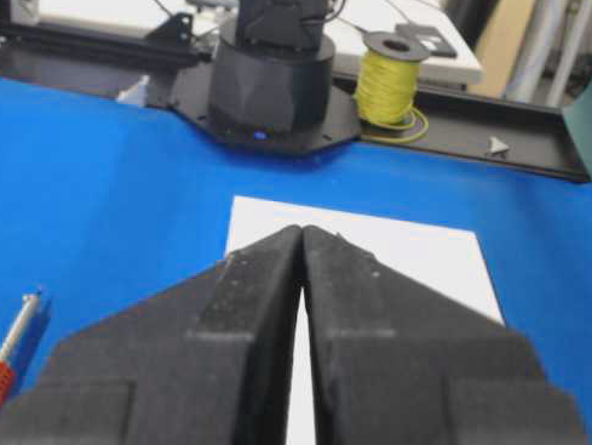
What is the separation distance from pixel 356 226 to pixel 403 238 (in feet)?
0.133

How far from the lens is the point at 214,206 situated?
64.8cm

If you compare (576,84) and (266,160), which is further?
(576,84)

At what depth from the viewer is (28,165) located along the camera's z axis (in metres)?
0.658

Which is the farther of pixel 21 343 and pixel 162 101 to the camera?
pixel 162 101

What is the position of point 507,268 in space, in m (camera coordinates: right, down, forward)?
(0.172, 0.037, 0.636)

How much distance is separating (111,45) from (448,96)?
0.387 m

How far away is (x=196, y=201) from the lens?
0.649m

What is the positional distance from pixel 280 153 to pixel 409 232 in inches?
5.61

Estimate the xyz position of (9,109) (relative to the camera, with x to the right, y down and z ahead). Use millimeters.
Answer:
(-267, -105, 736)

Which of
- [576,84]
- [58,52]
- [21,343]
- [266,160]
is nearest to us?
[21,343]

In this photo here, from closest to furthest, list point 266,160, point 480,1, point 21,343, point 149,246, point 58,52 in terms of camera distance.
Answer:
point 21,343 → point 149,246 → point 266,160 → point 58,52 → point 480,1

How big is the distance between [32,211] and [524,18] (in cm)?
207.4

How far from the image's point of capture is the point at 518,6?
2355mm

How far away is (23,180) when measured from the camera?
0.639 meters

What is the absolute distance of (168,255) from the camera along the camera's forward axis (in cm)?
58.2

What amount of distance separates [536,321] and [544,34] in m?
2.045

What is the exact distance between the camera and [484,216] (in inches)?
27.68

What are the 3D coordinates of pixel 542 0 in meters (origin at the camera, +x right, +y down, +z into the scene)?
(0.758, -0.680, 2.396)

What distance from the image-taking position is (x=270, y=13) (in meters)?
0.655

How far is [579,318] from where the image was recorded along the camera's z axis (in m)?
0.592

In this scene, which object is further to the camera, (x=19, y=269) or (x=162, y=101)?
(x=162, y=101)

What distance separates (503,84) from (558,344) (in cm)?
202.3
